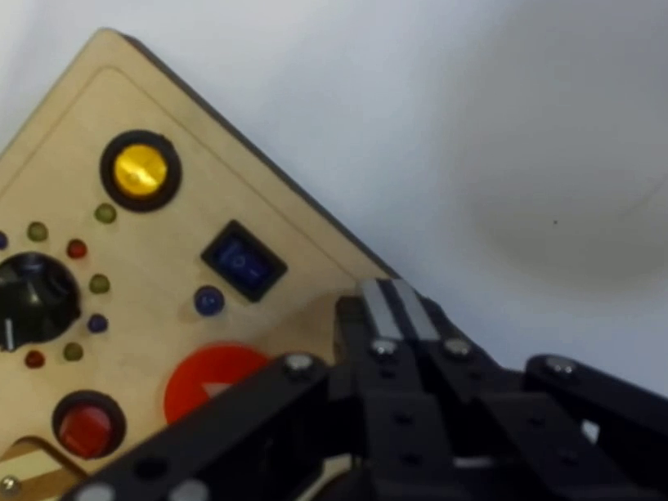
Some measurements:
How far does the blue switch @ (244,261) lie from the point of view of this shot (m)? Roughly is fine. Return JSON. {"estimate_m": 0.17}
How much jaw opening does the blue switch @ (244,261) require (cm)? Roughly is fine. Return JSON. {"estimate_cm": 2}
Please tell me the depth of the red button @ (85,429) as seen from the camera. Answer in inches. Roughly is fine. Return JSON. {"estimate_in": 7}
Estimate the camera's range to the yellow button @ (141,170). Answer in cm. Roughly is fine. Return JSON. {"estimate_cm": 16}
